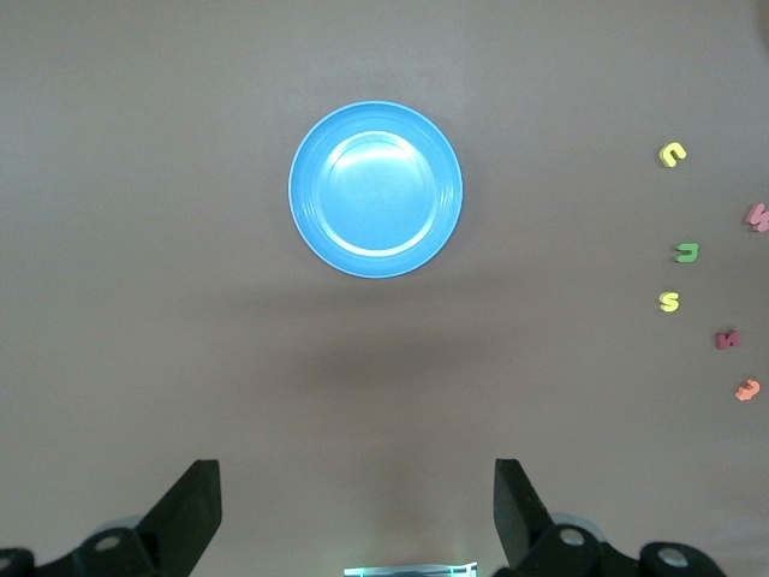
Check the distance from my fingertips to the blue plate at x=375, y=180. 16.8 in.
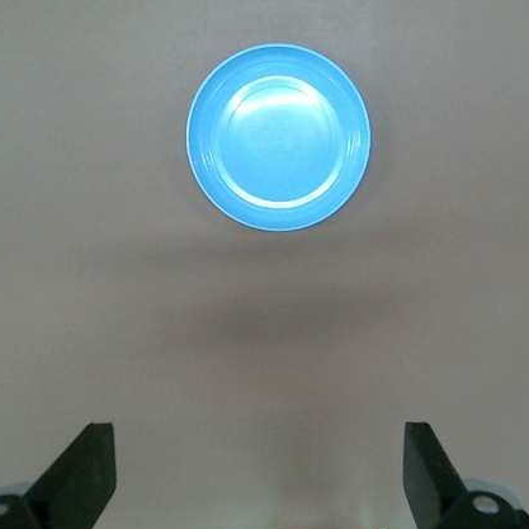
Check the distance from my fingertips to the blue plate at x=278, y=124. 16.8 in.
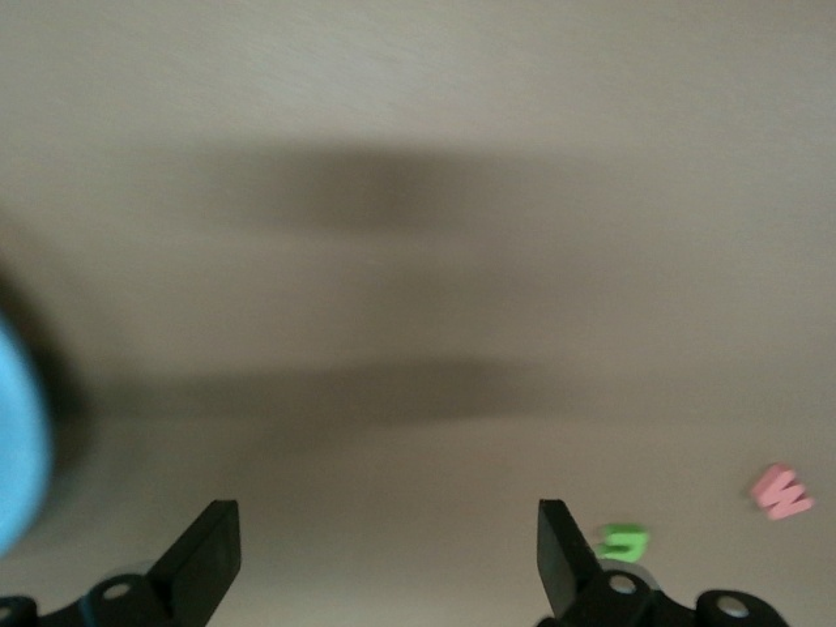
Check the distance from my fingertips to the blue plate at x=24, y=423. 6.5 in.
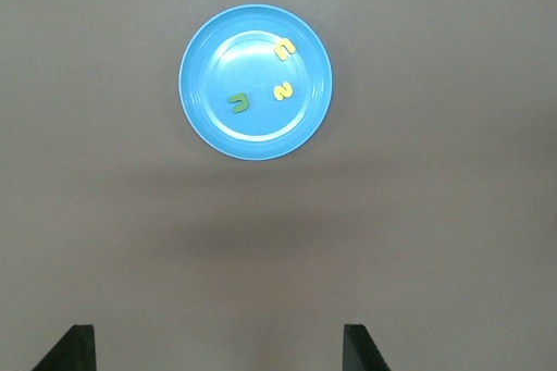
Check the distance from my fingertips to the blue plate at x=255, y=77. 17.3 in.
